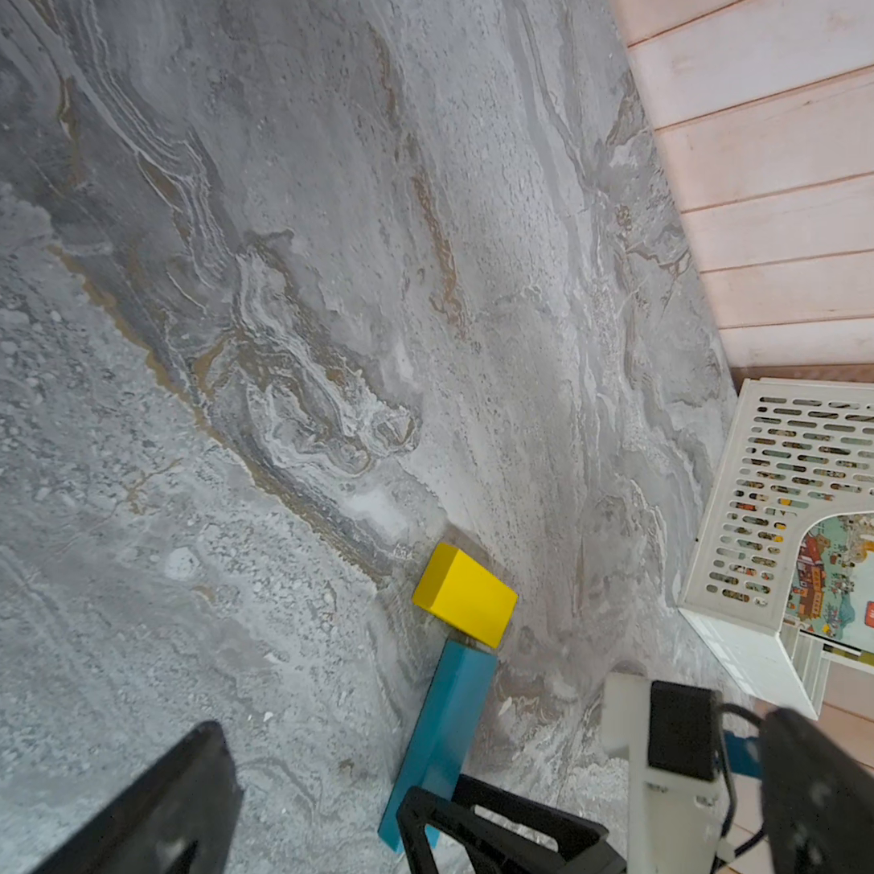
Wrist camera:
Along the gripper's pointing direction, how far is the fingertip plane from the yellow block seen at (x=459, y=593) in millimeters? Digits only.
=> 139
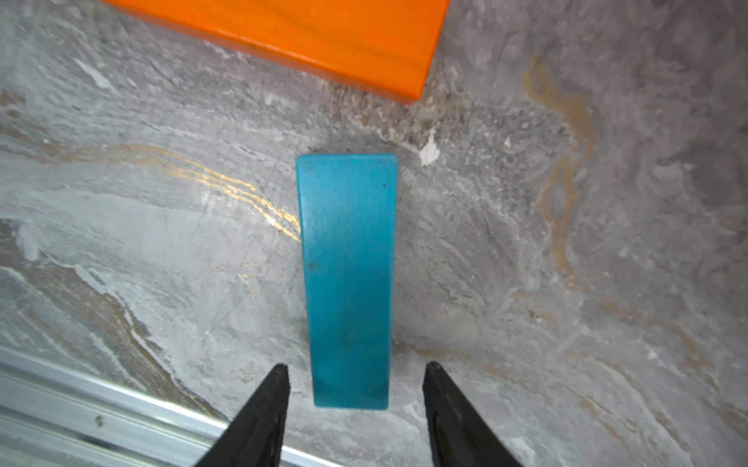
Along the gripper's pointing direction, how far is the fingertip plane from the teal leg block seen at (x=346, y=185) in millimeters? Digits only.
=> 11
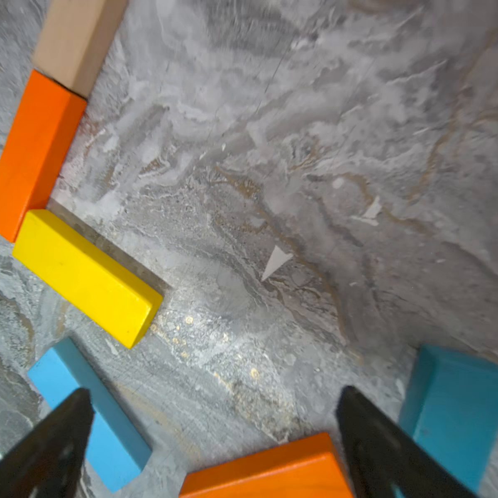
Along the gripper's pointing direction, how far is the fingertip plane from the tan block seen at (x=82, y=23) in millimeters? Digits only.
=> 109
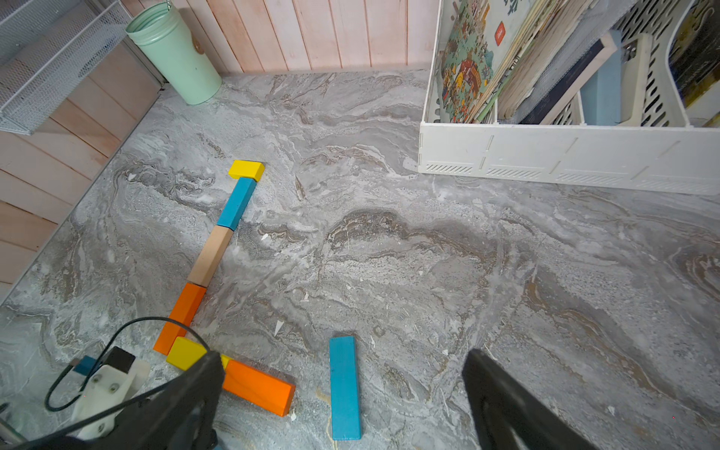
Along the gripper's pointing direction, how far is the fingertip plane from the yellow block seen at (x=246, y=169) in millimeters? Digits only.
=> 389
